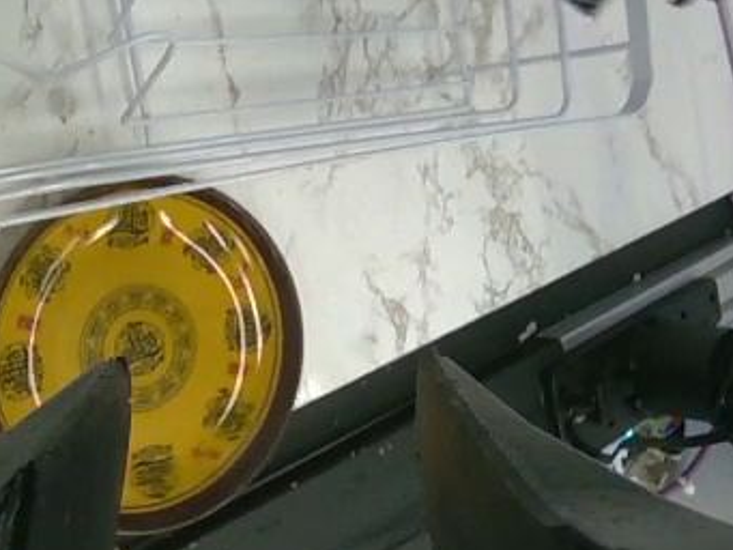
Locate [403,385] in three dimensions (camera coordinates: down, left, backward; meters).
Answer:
(0.061, -0.019, -0.469)

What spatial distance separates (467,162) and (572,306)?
140 mm

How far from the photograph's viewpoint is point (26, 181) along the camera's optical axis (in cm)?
32.6

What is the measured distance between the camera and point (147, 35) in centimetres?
35.5

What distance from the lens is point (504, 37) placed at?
1.664ft

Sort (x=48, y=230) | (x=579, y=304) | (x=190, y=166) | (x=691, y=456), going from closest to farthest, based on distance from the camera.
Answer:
(x=48, y=230)
(x=190, y=166)
(x=579, y=304)
(x=691, y=456)

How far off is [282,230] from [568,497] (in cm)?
33.0

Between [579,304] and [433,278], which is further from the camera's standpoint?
[579,304]

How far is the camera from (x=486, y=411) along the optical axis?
0.116 meters

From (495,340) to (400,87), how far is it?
16.6cm

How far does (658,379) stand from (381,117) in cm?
25.8

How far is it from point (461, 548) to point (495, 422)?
0.056ft

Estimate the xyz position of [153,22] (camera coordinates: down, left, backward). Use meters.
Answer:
(-0.111, 0.093, -0.361)

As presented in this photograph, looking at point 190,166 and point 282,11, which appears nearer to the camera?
point 190,166

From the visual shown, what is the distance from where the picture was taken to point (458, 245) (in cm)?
48.9

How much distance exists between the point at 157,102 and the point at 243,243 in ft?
0.240

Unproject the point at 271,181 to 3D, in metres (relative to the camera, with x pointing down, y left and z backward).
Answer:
(-0.045, 0.046, -0.404)

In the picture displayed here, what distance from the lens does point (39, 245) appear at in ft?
1.045

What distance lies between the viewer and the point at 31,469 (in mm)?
90

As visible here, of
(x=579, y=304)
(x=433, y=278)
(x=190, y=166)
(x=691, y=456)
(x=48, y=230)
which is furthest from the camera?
(x=691, y=456)

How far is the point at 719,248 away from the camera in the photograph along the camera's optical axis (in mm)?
677

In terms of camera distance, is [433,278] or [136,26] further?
[433,278]

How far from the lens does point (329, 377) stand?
1.415 ft
